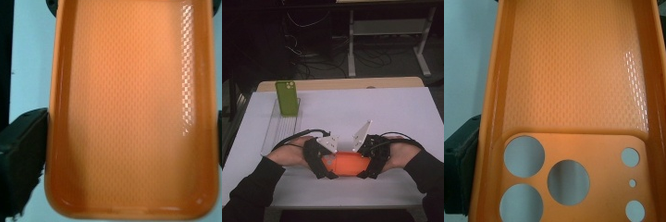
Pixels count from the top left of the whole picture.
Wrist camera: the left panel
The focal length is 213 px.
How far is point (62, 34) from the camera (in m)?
0.097
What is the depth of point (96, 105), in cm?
9.9
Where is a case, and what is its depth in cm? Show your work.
Position in the image: (130, 100)
Endpoints: (50, 103), (215, 103)
Size in the image = 215 - 50 = 165 px
True size ≈ 7.0 cm
Distance from the camera = focal length × true size / size in the image = 213 × 7.0 / 165 = 9.0 cm
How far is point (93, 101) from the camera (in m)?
0.099
